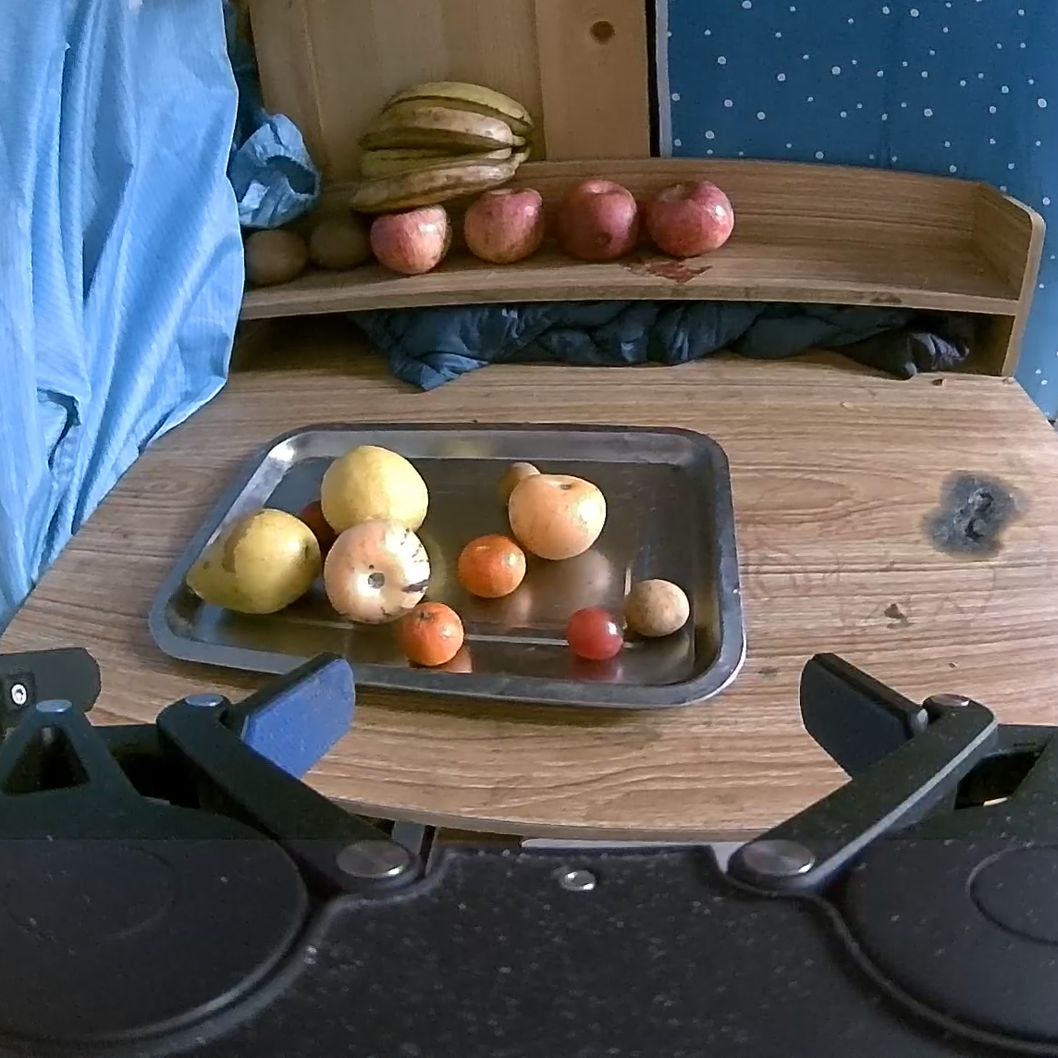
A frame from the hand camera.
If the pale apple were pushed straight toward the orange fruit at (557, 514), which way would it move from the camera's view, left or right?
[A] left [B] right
B
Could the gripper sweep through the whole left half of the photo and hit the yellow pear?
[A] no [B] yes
B
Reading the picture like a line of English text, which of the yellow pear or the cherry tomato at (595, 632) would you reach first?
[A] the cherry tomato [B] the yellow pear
B
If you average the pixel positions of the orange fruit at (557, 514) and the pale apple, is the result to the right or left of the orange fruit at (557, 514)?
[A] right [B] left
B
